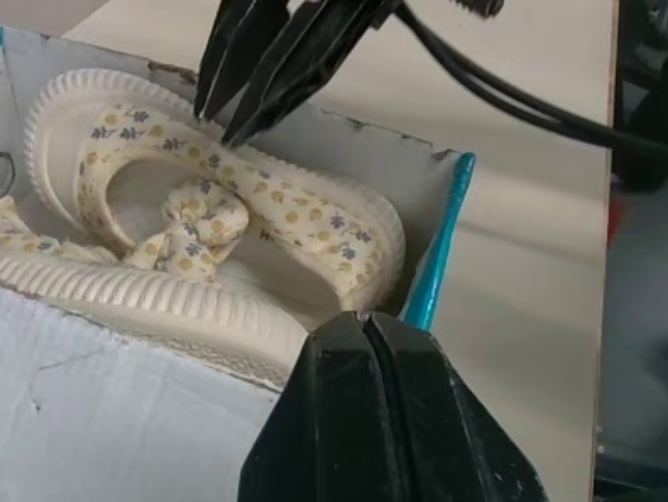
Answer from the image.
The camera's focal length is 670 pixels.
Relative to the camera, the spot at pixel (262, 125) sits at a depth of 21 centimeters.
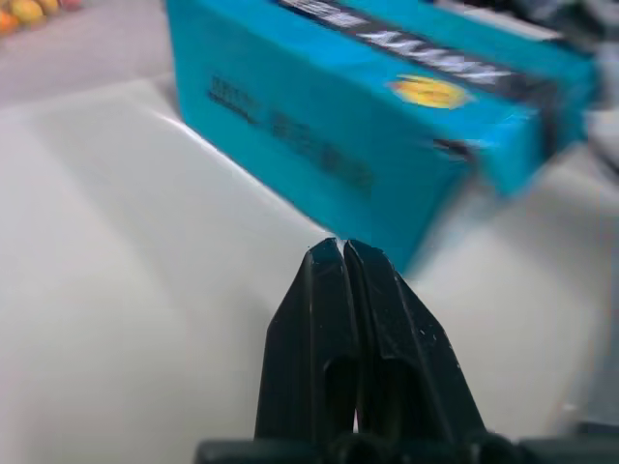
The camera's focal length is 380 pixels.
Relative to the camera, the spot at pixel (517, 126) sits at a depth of 15 centimeters.
